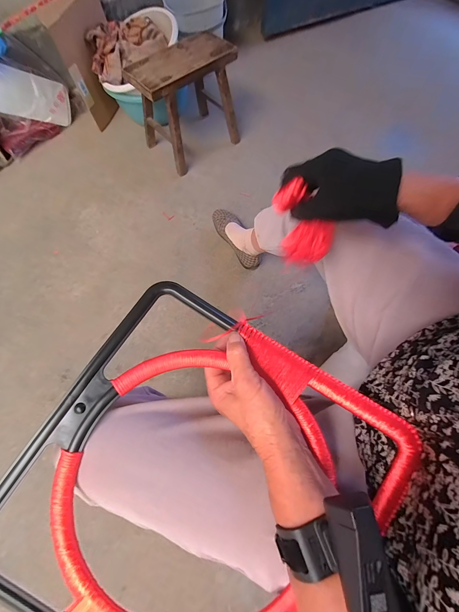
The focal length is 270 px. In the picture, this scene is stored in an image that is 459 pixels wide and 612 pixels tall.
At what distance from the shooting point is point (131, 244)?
3.334 feet

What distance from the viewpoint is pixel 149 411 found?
0.297 metres

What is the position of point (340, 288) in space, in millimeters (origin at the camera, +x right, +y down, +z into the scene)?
(177, -28, 432)

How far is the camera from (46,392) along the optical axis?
2.632ft

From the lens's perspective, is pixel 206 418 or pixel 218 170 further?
pixel 218 170

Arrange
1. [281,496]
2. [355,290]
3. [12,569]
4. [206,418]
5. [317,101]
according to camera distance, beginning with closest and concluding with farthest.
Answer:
[281,496]
[206,418]
[355,290]
[12,569]
[317,101]

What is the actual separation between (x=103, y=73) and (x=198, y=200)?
25.09 inches

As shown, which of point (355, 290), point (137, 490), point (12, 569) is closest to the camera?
point (137, 490)

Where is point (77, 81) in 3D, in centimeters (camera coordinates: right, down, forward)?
(-59.8, -88.4, 106.7)

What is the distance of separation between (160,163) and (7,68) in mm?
647

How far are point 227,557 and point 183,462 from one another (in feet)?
0.331

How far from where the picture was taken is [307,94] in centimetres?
144.0

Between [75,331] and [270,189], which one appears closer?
[75,331]

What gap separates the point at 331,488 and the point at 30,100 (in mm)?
1609

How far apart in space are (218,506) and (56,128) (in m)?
1.562

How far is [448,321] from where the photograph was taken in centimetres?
32.8

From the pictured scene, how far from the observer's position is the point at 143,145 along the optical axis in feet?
3.812

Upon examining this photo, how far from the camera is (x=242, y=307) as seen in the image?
34.70 inches

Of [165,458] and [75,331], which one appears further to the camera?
[75,331]

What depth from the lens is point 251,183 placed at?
42.42 inches

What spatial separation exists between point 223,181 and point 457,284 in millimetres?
906

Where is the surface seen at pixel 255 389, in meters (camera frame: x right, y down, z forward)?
(0.024, 0.080, 0.258)

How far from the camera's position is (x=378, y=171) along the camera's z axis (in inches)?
12.00
